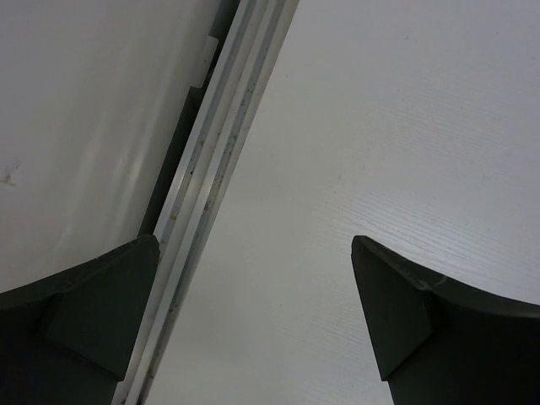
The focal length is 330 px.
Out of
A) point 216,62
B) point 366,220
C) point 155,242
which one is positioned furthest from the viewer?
point 216,62

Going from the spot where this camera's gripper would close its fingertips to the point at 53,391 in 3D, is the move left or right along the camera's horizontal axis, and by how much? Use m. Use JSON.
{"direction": "left", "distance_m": 0.046}

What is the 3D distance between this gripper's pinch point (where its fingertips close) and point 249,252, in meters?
0.175

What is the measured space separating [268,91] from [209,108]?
0.068 m

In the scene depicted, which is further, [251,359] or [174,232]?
[174,232]

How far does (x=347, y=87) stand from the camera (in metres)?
0.349

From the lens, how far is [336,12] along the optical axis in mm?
360

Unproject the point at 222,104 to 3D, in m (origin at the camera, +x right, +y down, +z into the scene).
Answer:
(-0.054, -0.112, 0.357)

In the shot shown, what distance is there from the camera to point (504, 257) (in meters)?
0.328

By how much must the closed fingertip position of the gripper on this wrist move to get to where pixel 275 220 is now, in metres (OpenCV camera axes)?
(0.009, -0.003, 0.177)

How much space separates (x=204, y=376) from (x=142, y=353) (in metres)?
0.064

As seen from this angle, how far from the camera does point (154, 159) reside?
0.335 meters

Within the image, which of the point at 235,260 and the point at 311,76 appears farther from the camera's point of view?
the point at 311,76

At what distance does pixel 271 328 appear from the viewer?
1.023ft

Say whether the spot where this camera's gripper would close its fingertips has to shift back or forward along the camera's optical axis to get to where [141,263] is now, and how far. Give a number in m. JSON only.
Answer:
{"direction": "back", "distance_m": 0.022}

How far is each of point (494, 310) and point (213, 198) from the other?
0.292 meters

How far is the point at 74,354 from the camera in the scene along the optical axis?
0.084 meters

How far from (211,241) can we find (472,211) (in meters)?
0.266

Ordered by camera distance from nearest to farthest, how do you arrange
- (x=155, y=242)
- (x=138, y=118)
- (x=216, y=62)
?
(x=155, y=242) < (x=138, y=118) < (x=216, y=62)

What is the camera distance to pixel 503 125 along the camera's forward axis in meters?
0.348

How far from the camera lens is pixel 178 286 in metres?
0.322

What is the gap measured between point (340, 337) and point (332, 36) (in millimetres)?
312

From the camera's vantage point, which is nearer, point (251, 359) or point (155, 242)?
point (155, 242)

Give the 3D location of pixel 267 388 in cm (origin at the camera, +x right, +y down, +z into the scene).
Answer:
(-0.5, 16.8, 30.4)

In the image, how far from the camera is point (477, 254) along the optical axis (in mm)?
328

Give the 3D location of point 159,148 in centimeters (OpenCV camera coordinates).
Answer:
(-11.5, -6.0, 33.6)

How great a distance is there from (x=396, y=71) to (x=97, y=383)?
37.4 centimetres
